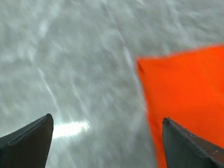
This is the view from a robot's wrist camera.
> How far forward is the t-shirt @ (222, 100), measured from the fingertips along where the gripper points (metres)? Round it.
0.12 m
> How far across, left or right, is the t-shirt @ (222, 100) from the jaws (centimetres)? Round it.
16 cm to the right
